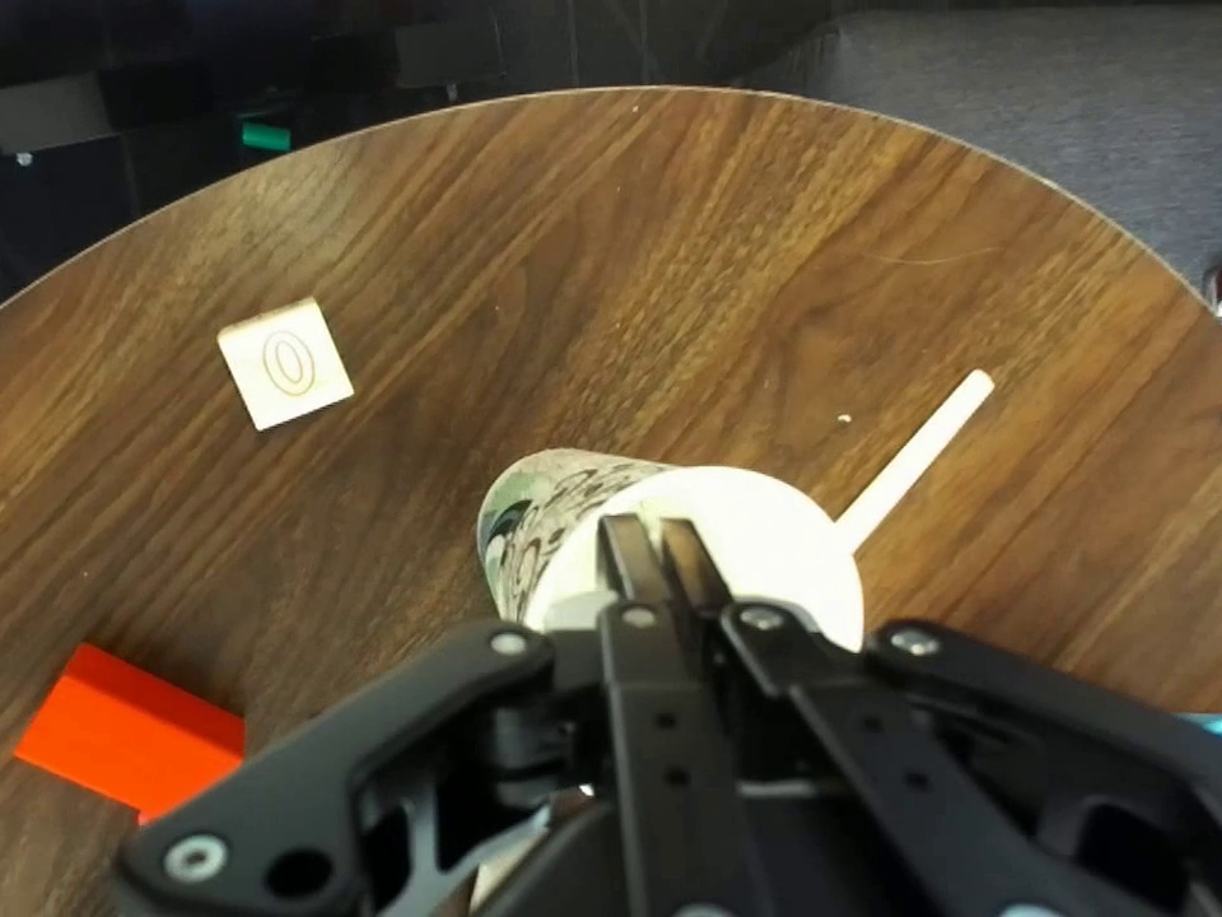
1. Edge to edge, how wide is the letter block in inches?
1.2 in
